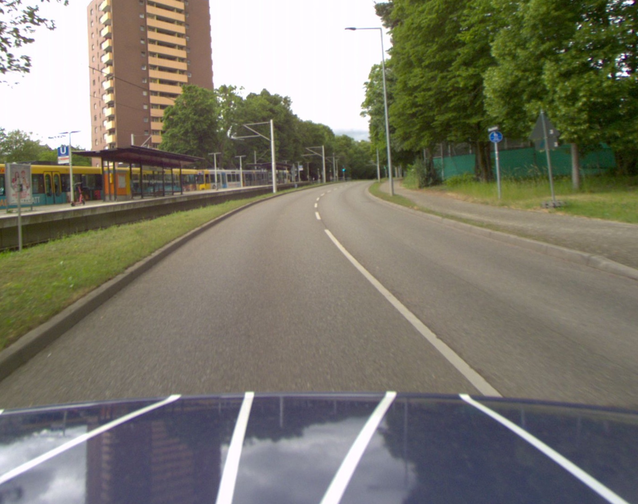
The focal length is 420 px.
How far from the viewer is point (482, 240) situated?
1058 centimetres

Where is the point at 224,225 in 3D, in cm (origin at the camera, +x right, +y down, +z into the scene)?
(-339, -91, 1436)

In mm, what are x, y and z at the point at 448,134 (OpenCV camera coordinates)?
(6932, -6625, 23990)

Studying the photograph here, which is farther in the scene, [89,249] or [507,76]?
[507,76]

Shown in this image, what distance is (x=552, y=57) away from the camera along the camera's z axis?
15277mm

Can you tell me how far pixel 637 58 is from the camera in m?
16.5

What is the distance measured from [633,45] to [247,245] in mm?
14831

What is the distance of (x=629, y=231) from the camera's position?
1013 centimetres

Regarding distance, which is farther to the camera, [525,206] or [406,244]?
[525,206]

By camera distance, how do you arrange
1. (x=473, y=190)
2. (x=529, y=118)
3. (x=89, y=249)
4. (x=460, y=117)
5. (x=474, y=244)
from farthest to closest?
1. (x=460, y=117)
2. (x=473, y=190)
3. (x=529, y=118)
4. (x=474, y=244)
5. (x=89, y=249)

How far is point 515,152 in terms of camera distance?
91.6ft

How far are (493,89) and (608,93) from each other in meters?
3.45

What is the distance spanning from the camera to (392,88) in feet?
91.2

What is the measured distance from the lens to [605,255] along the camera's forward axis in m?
7.93

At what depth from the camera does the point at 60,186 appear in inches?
936

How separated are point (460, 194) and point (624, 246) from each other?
1300 cm

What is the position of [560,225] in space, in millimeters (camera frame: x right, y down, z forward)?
(5697, -751, 11348)

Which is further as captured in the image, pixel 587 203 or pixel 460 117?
pixel 460 117

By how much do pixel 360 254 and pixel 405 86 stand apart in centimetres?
1750

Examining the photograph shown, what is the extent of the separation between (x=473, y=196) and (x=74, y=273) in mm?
17108

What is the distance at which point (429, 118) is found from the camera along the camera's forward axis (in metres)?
23.2

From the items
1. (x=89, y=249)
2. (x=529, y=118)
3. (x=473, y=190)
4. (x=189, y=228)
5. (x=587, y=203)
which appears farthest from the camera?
(x=473, y=190)

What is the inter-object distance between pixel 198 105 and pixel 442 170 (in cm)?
4248
